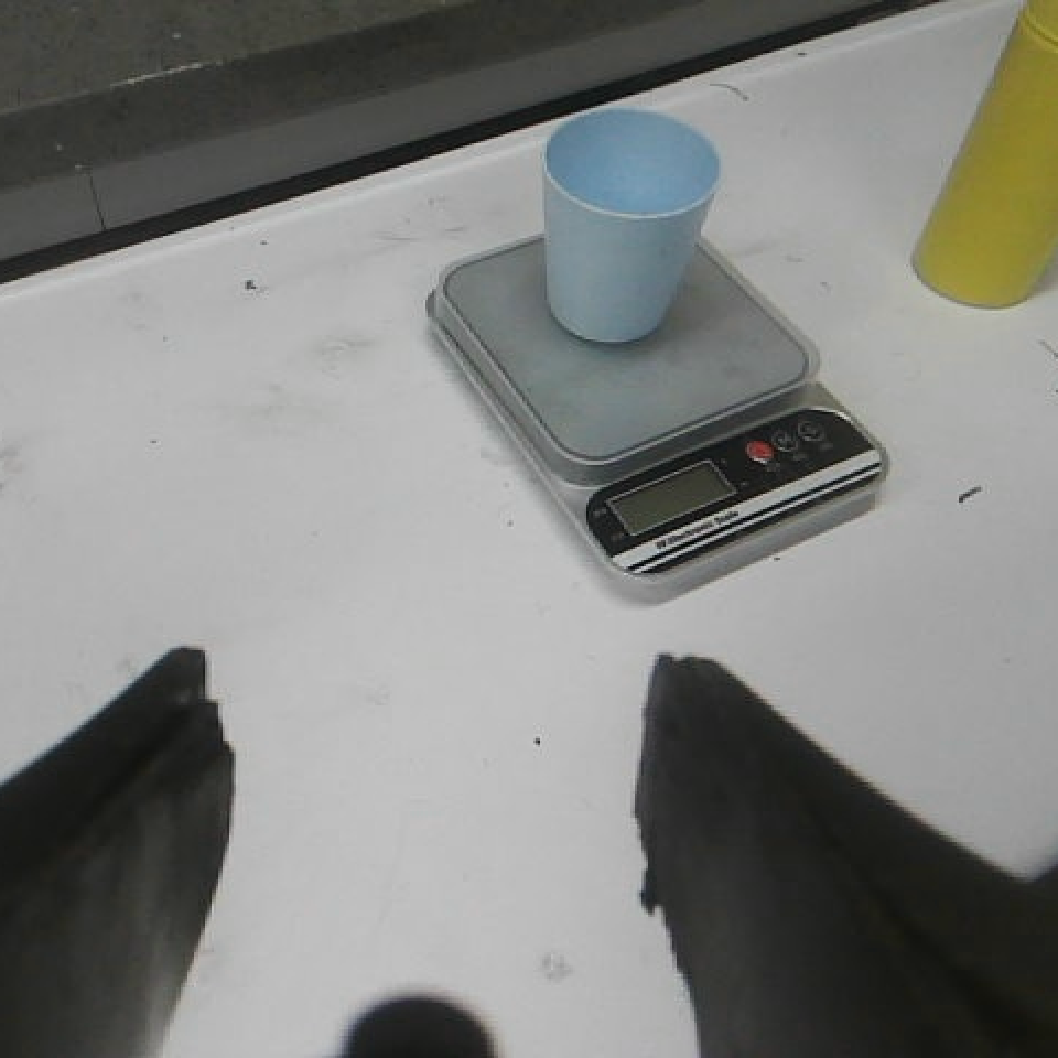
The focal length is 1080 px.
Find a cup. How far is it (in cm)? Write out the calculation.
Pixel: (629, 175)
Edges: (632, 109), (632, 340)
Size in pixels = 340 − 109 = 231 px
Physical size ≈ 10.1 cm
Depth = focal length × physical size / size in pixels = 1080 × 10.1 / 231 = 47.2 cm
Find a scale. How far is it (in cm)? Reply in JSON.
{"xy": [693, 446], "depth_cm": 48.3}
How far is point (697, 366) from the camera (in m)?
0.50
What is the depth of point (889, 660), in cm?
44.1
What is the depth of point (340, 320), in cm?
56.6
